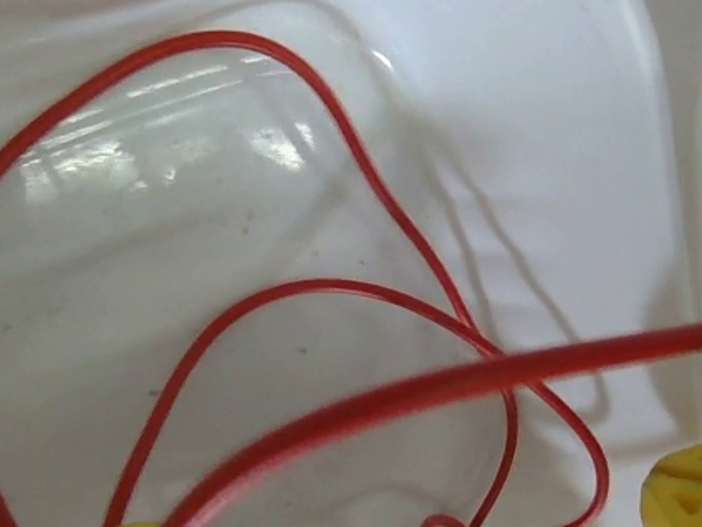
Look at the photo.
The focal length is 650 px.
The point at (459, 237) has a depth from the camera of 177 millimetres.
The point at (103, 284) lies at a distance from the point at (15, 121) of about 33 millimetres.
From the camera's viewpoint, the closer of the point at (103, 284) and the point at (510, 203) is the point at (103, 284).
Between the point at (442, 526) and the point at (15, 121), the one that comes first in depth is the point at (15, 121).
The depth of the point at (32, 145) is 124 millimetres.
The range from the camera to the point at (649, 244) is 140 millimetres.
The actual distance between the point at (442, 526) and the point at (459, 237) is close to 88 millimetres.
